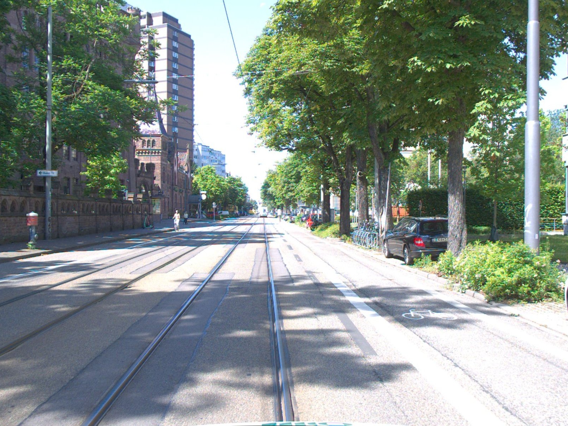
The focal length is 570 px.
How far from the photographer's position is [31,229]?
26549 mm

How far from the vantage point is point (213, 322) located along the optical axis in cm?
785

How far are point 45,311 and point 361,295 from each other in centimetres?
550

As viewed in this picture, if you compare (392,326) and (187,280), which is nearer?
(392,326)

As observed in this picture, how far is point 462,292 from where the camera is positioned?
37.7 feet

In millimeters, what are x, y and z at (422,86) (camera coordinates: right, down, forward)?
(3630, -3145, 15033)

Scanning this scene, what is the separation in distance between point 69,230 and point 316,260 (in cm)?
1877

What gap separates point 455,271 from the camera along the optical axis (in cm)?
1359

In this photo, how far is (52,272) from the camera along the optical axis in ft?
47.4

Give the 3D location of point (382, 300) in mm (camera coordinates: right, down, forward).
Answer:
(1749, 1479, 10215)

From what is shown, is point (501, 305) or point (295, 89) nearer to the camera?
point (501, 305)

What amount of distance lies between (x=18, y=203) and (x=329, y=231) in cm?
1950

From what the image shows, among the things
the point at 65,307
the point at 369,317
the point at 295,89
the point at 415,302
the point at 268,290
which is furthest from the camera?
the point at 295,89

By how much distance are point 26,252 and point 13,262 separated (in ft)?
9.51

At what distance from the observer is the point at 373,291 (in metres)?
11.2

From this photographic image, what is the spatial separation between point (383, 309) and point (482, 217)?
102ft

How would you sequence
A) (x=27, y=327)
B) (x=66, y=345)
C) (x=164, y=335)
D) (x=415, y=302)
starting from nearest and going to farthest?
(x=66, y=345) < (x=164, y=335) < (x=27, y=327) < (x=415, y=302)

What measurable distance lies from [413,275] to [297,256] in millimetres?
6156

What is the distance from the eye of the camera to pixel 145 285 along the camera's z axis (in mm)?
11663

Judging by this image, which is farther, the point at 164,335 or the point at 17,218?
the point at 17,218

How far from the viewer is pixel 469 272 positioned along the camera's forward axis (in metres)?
12.0

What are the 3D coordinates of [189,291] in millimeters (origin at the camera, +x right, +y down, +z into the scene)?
(-1804, 1420, 10884)

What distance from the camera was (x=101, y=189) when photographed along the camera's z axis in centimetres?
4413
